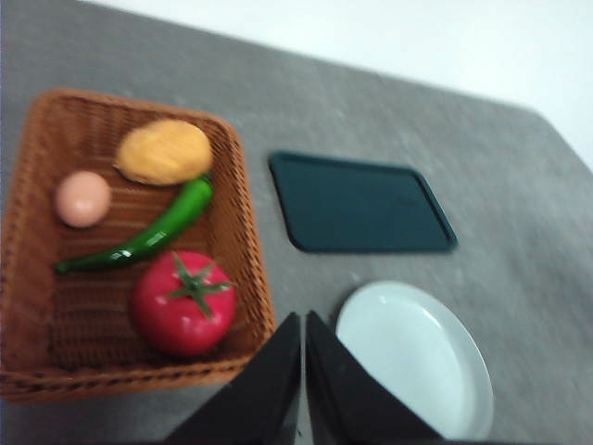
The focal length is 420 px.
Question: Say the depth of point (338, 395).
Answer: Approx. 0.078 m

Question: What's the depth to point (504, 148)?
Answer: Approx. 0.901 m

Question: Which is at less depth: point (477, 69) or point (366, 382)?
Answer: Point (366, 382)

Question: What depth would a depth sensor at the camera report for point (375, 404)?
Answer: Approx. 0.076 m

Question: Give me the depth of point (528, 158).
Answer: Approx. 0.920 m

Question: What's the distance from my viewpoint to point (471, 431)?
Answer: Approx. 0.426 m

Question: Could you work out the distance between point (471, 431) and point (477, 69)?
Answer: Approx. 0.802 m

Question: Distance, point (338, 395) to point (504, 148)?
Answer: Approx. 0.944 m

